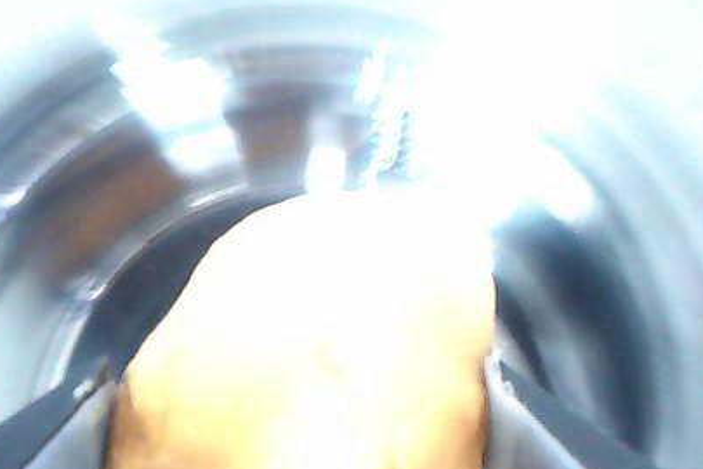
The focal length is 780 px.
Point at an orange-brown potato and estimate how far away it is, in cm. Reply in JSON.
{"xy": [299, 422], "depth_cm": 10.9}
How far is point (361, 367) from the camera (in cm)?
11.6
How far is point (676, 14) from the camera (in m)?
0.385
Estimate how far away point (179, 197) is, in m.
0.285
